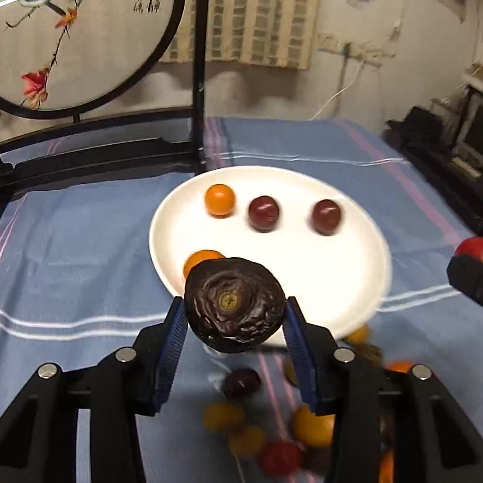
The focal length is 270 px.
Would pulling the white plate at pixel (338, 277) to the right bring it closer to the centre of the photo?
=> no
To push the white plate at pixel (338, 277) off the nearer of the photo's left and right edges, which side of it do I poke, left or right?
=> left
